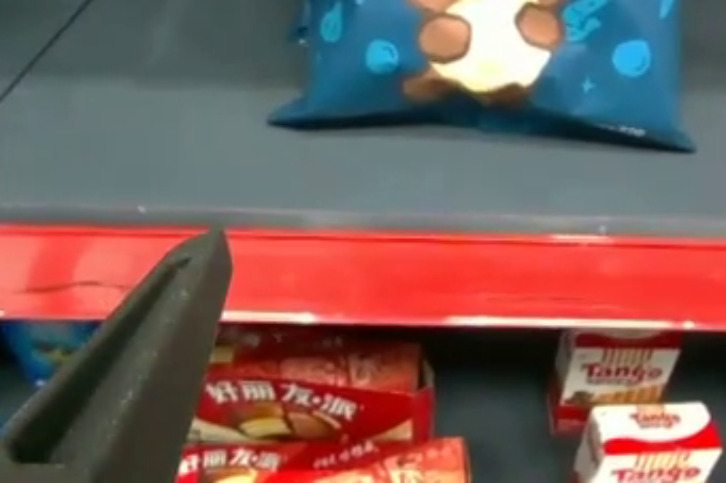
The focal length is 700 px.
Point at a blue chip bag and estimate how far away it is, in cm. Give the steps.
Pixel: (490, 11)
Edges: (305, 21), (678, 21)
Size in pixels = 678 − 305 = 373 px
Physical size ≈ 17.7 cm
Distance = focal length × physical size / size in pixels = 700 × 17.7 / 373 = 33.2 cm
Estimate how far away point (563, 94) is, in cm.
31.6
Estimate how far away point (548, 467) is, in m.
0.688
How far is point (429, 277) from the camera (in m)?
0.305
